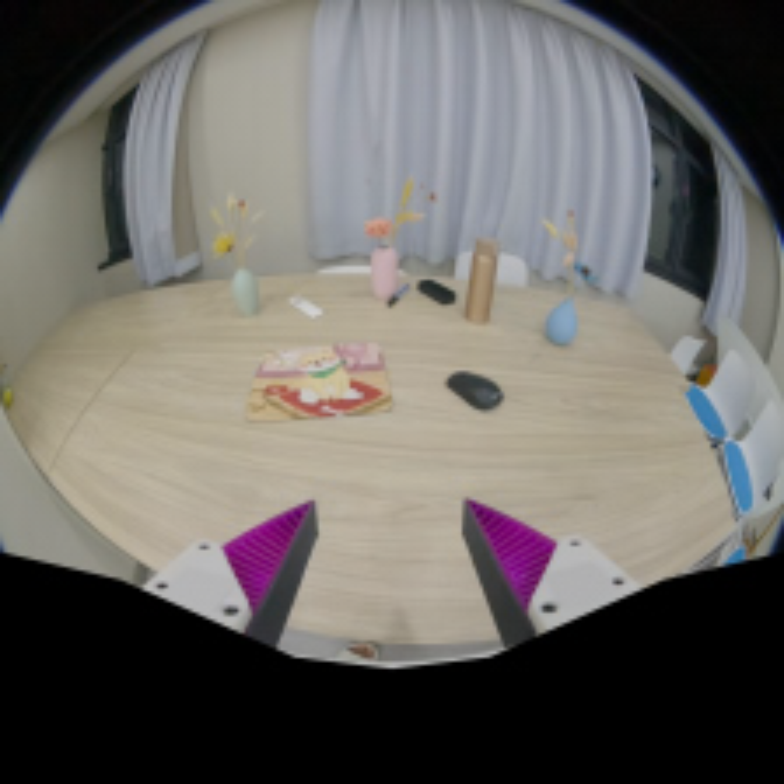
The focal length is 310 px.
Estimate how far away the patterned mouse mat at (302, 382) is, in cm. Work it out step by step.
True size ≈ 25.3 cm
Endpoints: (254, 387), (387, 376)
Size in pixels = sqrt((387 - 254)^2 + (387 - 376)^2) = 133 px
Distance = focal length * true size / size in pixels = 310 * 25.3 / 133 = 59.0 cm
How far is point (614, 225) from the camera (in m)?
1.024
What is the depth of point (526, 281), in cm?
131.5
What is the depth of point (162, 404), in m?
0.493
